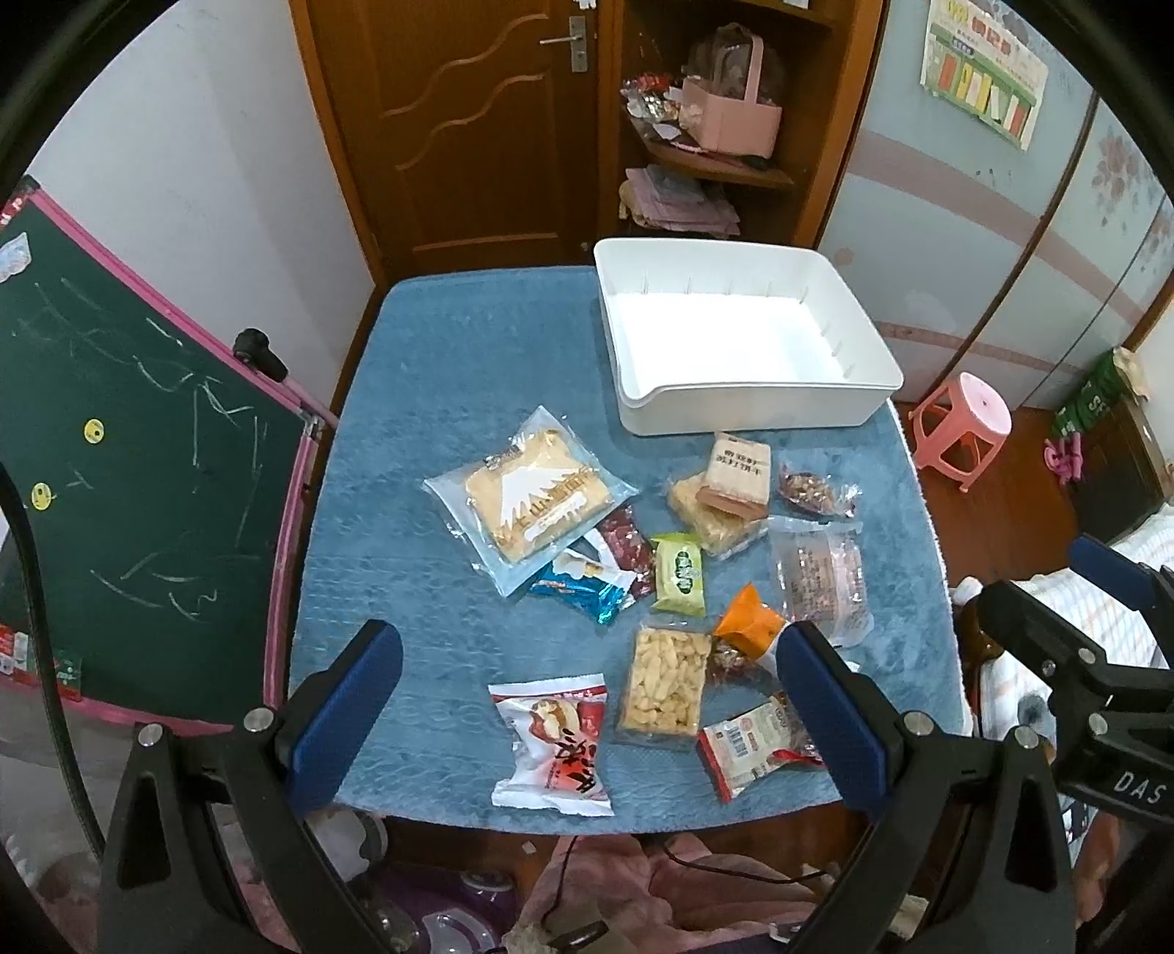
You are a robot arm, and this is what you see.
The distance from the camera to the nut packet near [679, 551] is 37.1 centimetres.
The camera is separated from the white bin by 50.4 centimetres.
